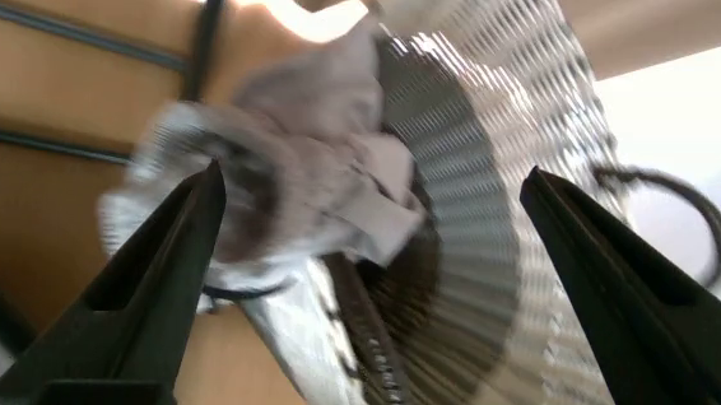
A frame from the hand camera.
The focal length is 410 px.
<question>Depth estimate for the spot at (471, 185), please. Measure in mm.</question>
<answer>approx. 522 millimeters</answer>
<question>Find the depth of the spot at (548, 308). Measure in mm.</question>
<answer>approx. 460 millimeters</answer>
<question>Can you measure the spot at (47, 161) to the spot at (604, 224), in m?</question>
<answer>approx. 0.611 meters</answer>
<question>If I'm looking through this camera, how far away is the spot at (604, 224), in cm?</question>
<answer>approx. 12.6 centimeters</answer>
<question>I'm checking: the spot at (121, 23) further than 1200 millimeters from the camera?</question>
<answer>no</answer>
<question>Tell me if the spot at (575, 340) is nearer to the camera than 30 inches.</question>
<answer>yes</answer>
